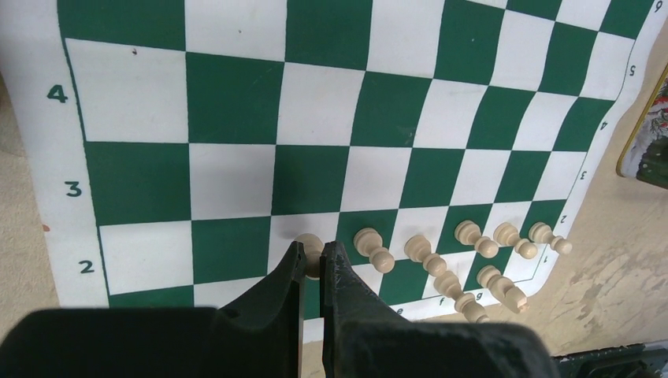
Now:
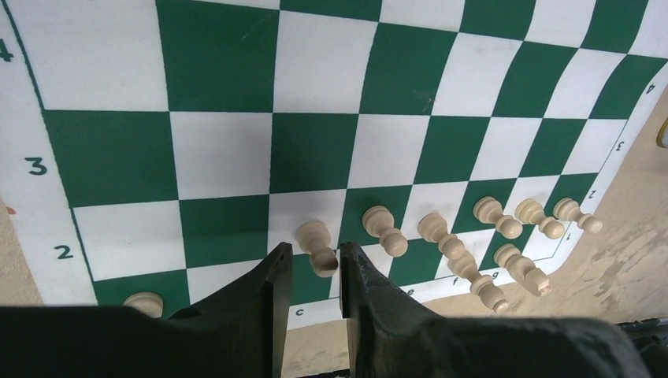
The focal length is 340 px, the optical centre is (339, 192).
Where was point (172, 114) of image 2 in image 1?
[191, 145]
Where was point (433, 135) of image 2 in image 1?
[415, 165]
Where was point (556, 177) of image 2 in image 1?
[528, 203]
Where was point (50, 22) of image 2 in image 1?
[101, 72]
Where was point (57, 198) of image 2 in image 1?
[87, 217]
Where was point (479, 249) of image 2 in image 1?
[462, 270]
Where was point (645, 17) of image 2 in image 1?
[589, 67]
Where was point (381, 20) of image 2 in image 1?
[368, 69]
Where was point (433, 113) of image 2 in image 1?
[414, 145]
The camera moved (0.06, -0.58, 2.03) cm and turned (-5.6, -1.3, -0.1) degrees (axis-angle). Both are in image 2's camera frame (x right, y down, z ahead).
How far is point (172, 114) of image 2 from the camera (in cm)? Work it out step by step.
Match in image 1: (191, 145)
Lens distortion: small
Corrected for the turn = (191, 145) rotated by (5.6, 1.3, 0.1) degrees = (198, 111)
Shift in x = 198 - 172 = 26 px
Pixels from centre = 198 - 339 = -141 px
Depth = (focal length · move right - pixels from centre · move ahead) / shift = (340 · 0.06 - (-141) · 2.03) / 26 = (20.4 - (-286.23)) / 26 = 306.63 / 26 = 11.8 cm
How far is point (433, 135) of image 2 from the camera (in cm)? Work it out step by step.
Match in image 1: (415, 165)
Lens distortion: small
Corrected for the turn = (415, 165) rotated by (5.6, 1.3, 0.1) degrees = (424, 131)
Shift in x = 424 - 433 = -9 px, too small to triangulate
Depth by eye ≈ 16.5 cm
